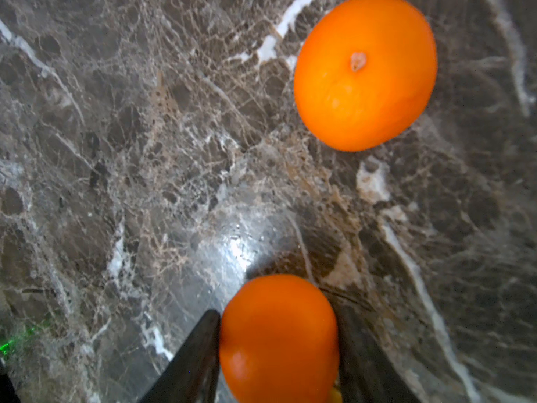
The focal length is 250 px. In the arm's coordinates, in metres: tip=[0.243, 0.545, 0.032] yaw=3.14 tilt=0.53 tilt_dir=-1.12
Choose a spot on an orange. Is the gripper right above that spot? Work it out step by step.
Orange: pixel (278, 339)
Going straight down, the gripper lands at: (277, 321)
Offset right in the picture ≈ 0.006 m
Offset up in the picture ≈ 0.005 m (as if seen from straight overhead; perspective puts the point's pixel below the landing spot)
Picture right, in the arm's axes = (cos(yaw), sin(yaw)) = (cos(3.14), sin(3.14)) = (-1.000, 0.002)
Picture up, in the arm's axes = (-sin(yaw), cos(yaw)) = (-0.002, -1.000)
Move = offset right × picture right + offset up × picture up = 0.006 × (-1.000, 0.002) + 0.005 × (-0.002, -1.000) = (-0.006, -0.005) m
New position = tip + move = (0.243, 0.545) + (-0.006, -0.005) = (0.237, 0.540) m
Distance to move = √((-0.006)² + (-0.005)²) = 0.008 m
Lined up (within 0.02 m)? 0.008 < 0.02, so yes
